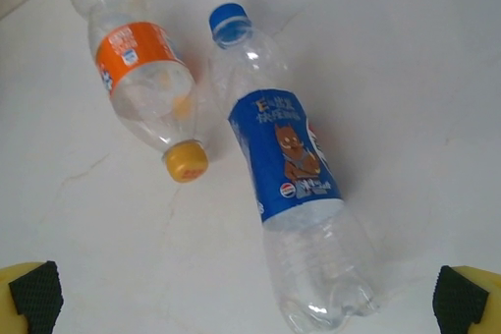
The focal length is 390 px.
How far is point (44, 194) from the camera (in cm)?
42.5
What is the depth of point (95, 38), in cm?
33.2
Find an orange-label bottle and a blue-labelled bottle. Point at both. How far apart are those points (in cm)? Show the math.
Orange-label bottle: pixel (136, 44), depth ~ 30.4 cm
Blue-labelled bottle: pixel (320, 288), depth ~ 19.6 cm
Offset across the image ~ 19.6 cm
Depth offset = 30.4 - 19.6 = 10.8 cm
Straight-line distance = sqrt(offset across the image**2 + depth offset**2) = sqrt(19.6**2 + 10.8**2) = 22.4 cm
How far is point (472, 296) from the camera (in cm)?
8.0
